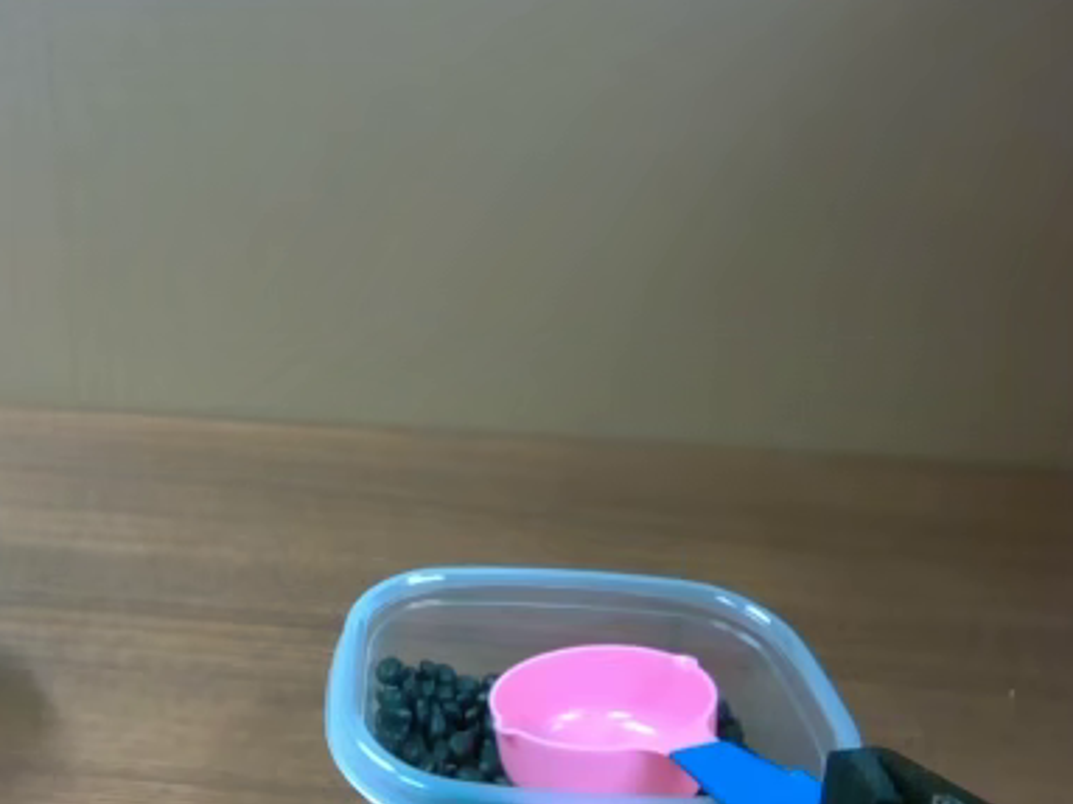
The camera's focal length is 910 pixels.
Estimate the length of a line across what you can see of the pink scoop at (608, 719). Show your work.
Physical size ≈ 6.9 cm
Edge pixels: (494, 719), (712, 719)
Apparent size = 712 - 494 = 218 px
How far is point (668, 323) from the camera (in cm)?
60.3
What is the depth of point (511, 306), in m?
0.600
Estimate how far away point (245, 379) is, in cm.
62.6
